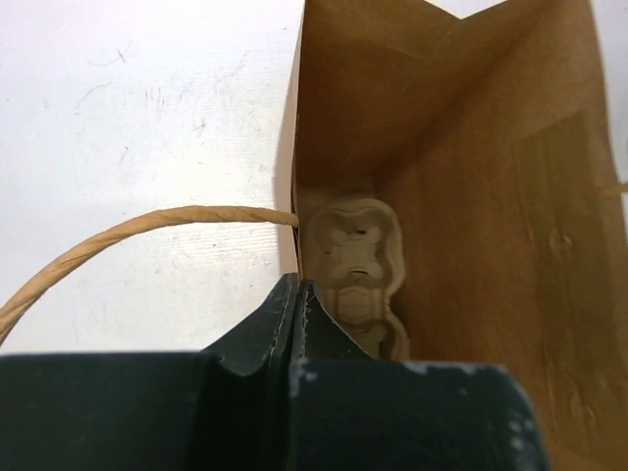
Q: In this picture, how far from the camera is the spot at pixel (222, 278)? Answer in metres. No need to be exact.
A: 0.46
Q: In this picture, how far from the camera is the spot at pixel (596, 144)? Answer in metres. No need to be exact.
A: 0.15
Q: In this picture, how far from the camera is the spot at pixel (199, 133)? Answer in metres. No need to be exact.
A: 0.47
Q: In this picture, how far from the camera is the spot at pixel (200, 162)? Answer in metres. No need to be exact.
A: 0.46
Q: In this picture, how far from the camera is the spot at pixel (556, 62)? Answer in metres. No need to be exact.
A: 0.17
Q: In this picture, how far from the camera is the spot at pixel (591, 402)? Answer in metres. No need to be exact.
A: 0.16
